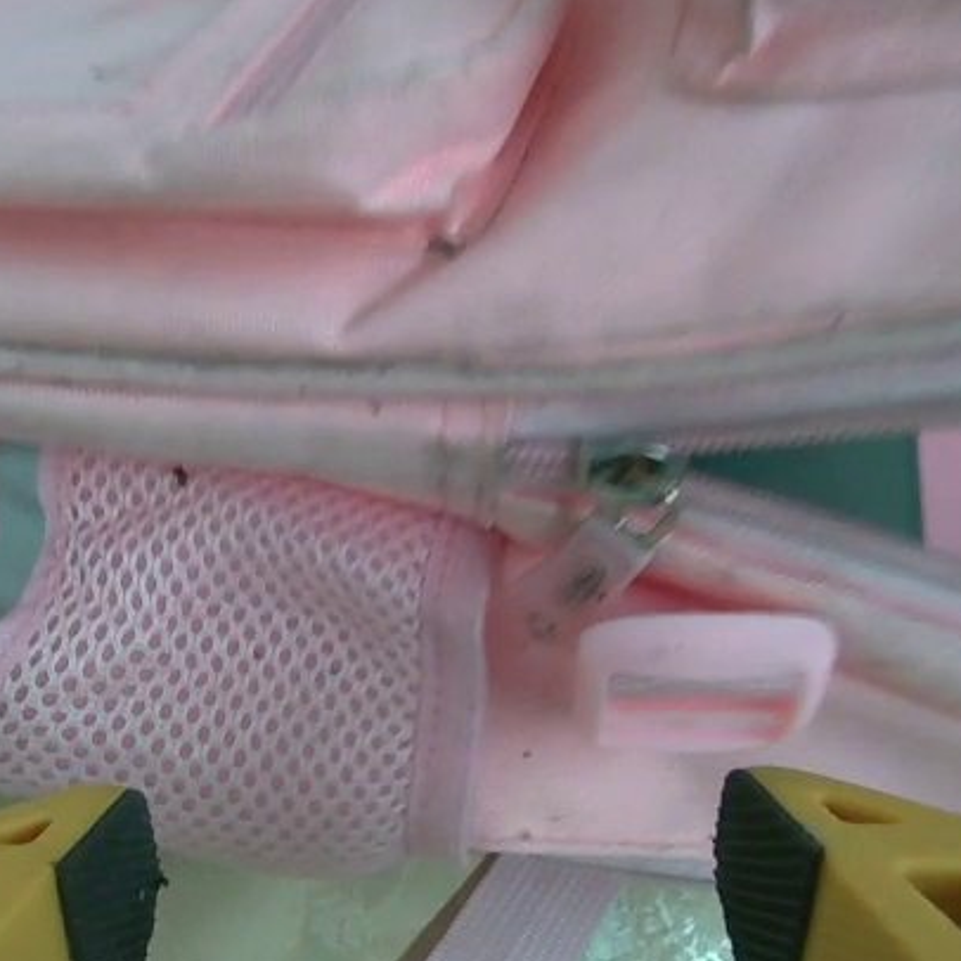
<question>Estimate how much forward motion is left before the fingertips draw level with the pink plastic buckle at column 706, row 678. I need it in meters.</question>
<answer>Approximately 0.040 m.</answer>
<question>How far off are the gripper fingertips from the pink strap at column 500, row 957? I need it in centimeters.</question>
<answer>I'd put it at 12.2 cm.</answer>
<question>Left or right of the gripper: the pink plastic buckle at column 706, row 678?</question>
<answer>Should be right.</answer>
